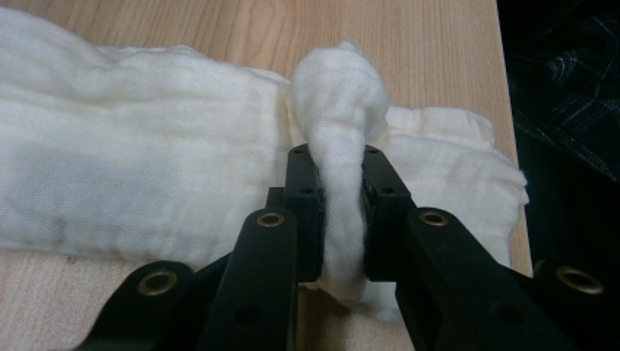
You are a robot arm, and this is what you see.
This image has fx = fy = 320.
From the camera's viewpoint, the farther of pixel (x=198, y=144) and pixel (x=367, y=27) is pixel (x=367, y=27).
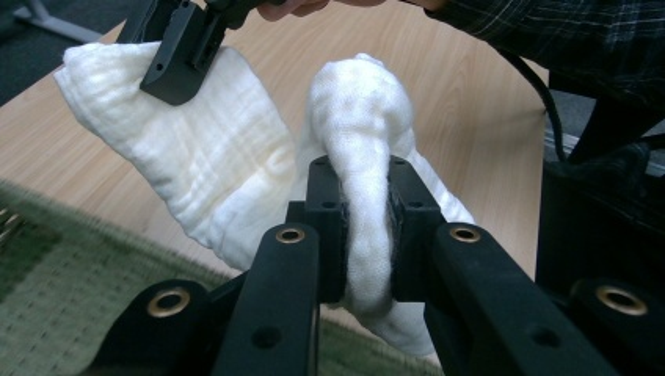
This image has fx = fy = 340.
From the camera's viewpoint, the farther of pixel (x=157, y=353) and pixel (x=294, y=101) is pixel (x=294, y=101).
